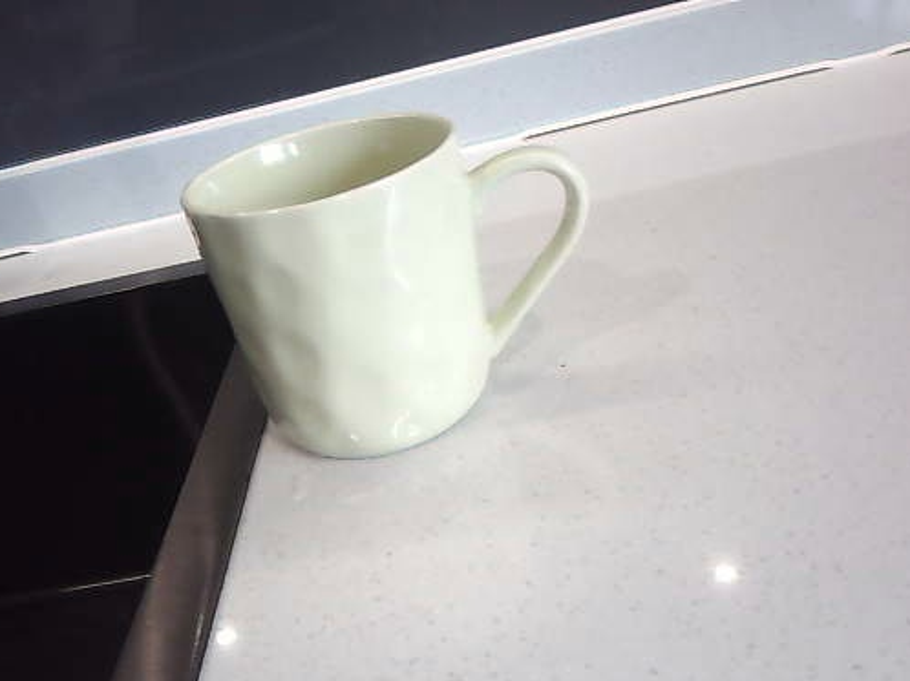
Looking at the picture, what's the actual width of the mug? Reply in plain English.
About 123 millimetres across.
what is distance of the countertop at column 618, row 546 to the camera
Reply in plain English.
About 224 millimetres.
